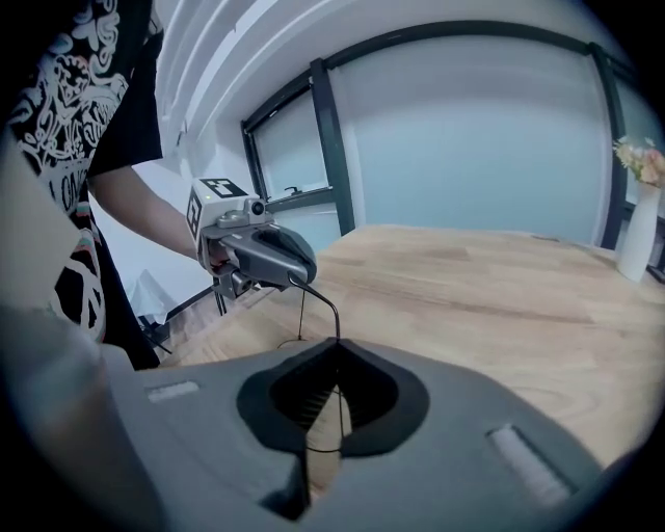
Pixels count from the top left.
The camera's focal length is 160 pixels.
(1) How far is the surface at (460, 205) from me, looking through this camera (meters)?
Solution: ~0.675m
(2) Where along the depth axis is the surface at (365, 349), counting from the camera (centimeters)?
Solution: ~9.5cm
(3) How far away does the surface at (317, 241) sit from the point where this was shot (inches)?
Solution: ~52.0in
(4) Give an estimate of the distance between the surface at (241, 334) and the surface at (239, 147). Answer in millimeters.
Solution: ~1675mm
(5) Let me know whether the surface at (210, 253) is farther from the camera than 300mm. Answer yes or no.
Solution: no
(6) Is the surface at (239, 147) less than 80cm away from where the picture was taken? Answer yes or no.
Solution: no
